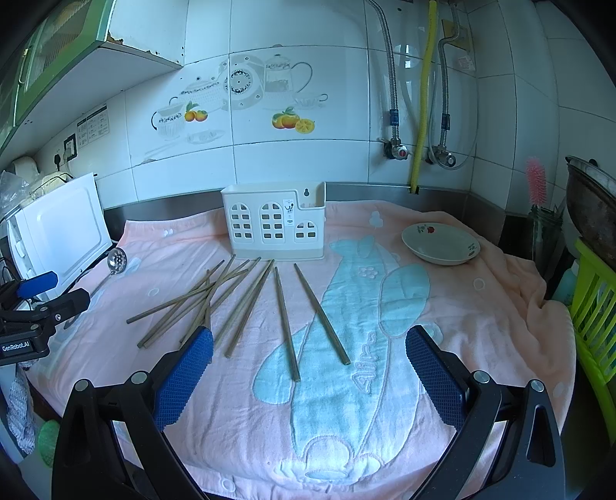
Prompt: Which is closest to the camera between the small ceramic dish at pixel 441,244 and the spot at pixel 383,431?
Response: The spot at pixel 383,431

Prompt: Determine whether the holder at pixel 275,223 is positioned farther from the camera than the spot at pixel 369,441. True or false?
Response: True

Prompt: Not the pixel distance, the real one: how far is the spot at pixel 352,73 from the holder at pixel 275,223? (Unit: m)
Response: 0.408 m

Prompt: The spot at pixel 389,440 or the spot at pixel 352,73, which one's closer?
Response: The spot at pixel 389,440

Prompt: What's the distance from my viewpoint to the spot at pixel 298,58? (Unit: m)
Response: 0.399 m

